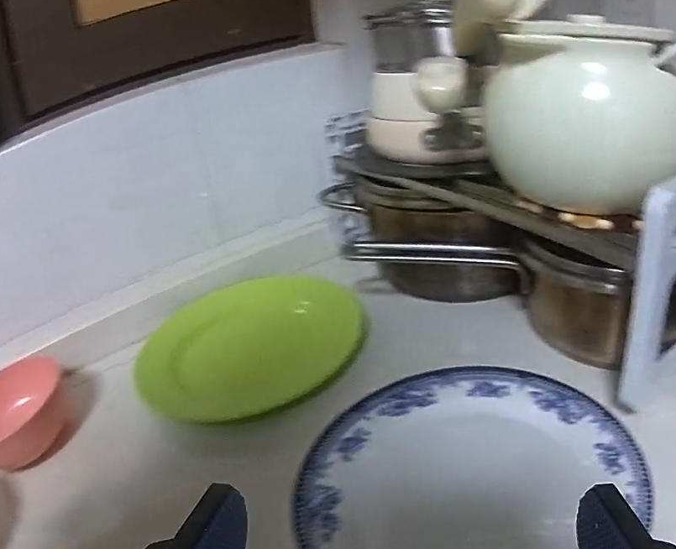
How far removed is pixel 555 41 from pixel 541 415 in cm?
23.2

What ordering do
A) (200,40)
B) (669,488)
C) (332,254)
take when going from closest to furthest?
(669,488)
(200,40)
(332,254)

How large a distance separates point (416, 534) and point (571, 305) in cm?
19.3

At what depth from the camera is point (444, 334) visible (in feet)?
1.39

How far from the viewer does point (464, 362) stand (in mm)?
385

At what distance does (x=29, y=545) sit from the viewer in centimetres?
28.9

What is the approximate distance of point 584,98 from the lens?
250mm

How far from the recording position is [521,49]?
267mm

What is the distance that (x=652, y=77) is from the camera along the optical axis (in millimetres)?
239

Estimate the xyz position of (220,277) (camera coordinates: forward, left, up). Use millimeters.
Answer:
(535, 123, -1)

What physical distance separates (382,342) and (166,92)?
0.31 m

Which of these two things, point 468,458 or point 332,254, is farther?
point 332,254

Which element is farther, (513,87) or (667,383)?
(667,383)

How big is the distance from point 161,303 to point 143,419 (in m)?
0.14

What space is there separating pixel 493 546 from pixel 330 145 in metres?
0.41

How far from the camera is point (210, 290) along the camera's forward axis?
1.748 ft

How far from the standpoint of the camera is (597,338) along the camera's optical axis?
0.34m

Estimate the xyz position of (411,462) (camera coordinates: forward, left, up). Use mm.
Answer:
(305, -45, -117)

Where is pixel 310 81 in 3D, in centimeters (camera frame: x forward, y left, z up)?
(52.0, 3.3, 20.4)

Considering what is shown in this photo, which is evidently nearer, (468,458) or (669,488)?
(669,488)

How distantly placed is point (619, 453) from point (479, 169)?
0.783ft

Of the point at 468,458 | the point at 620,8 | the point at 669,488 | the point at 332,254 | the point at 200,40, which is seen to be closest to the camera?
the point at 669,488

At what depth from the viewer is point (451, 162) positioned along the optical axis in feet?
1.35
